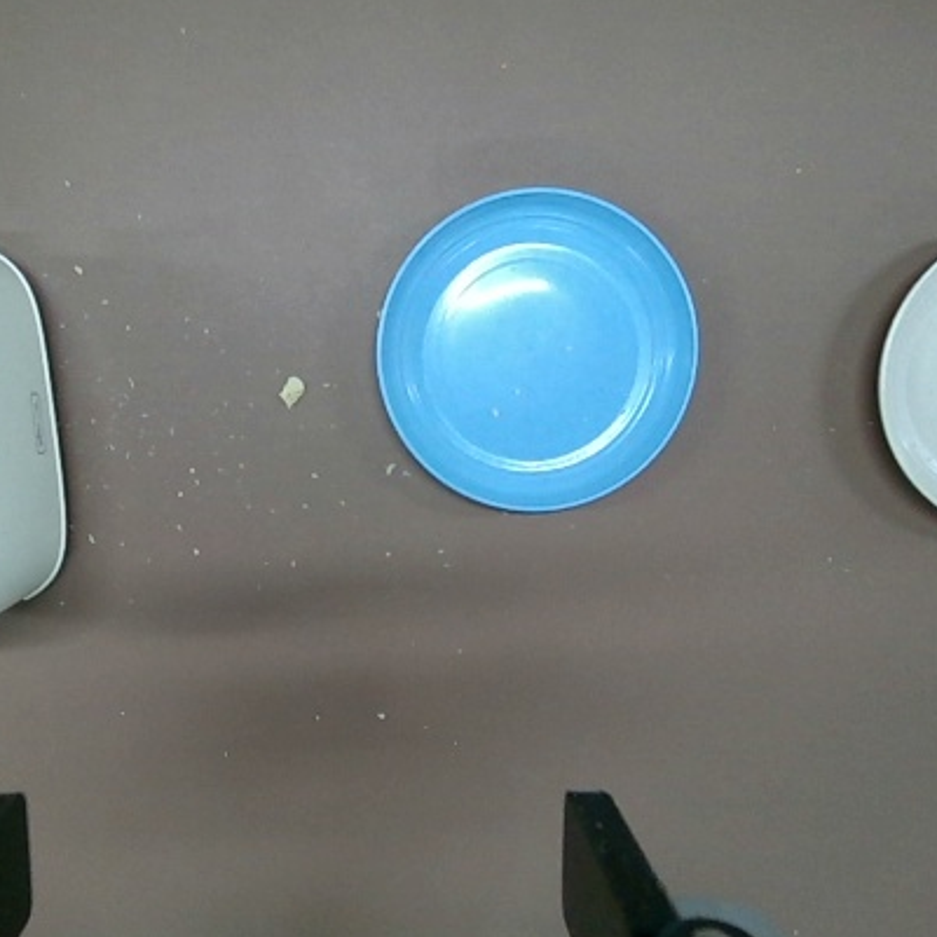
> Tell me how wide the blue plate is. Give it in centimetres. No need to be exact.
20 centimetres
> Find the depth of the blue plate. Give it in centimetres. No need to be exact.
58 centimetres
